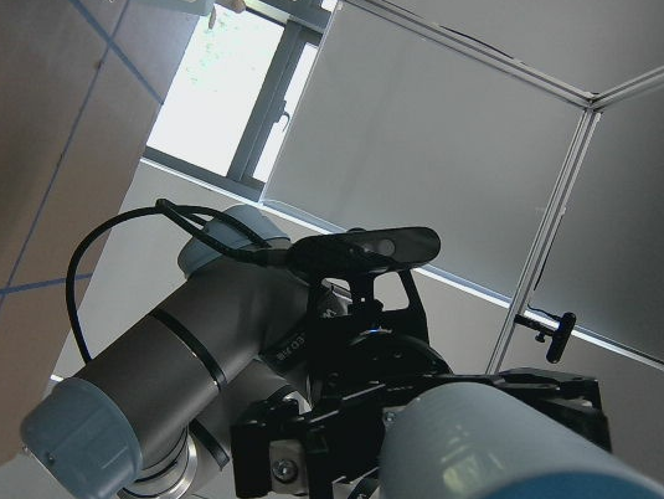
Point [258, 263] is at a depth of 14 inches.
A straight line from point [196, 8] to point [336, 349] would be 20 inches long.
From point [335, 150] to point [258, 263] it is 86 inches.
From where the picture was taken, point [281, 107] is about 105 inches away.
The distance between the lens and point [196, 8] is 27 inches.
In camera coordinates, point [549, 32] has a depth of 102 inches.
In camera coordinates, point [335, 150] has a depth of 98 inches.
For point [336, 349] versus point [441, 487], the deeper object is point [336, 349].
